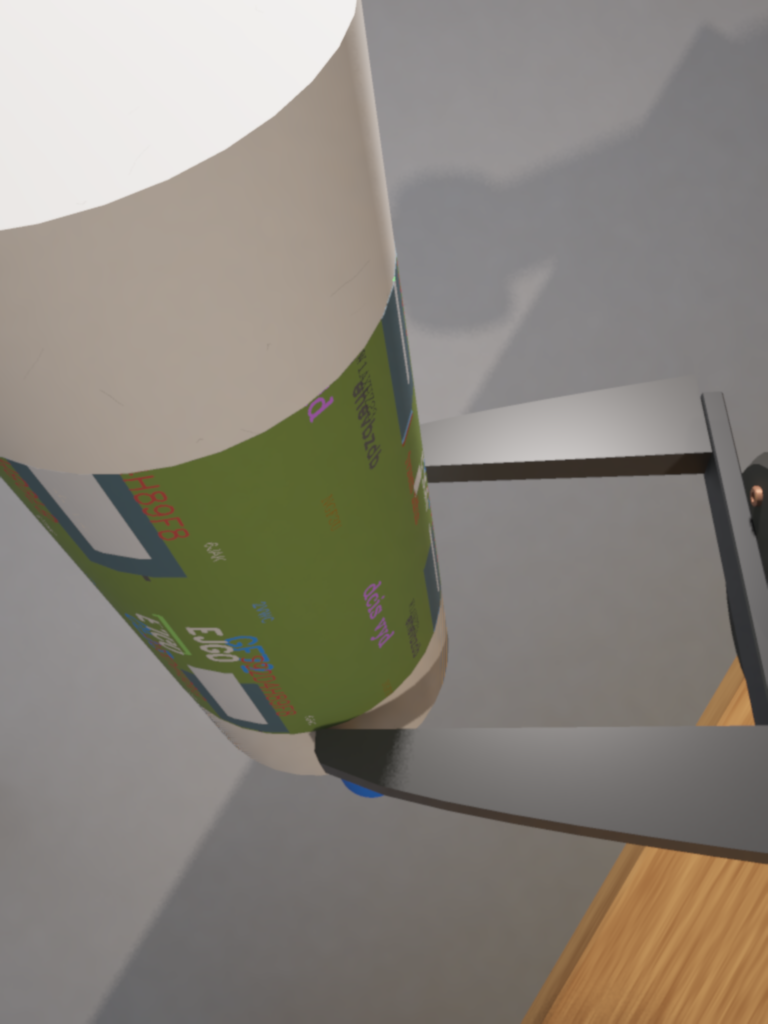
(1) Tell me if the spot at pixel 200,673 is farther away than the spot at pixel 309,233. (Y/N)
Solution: Y
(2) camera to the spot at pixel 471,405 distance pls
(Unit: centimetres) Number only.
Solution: 141.8
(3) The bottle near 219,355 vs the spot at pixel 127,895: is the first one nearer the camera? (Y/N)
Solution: Y
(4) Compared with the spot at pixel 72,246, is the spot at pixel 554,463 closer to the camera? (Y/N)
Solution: N
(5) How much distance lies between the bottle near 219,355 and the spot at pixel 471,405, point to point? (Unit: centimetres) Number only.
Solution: 133.5
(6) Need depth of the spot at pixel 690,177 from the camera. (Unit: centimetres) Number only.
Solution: 143.7
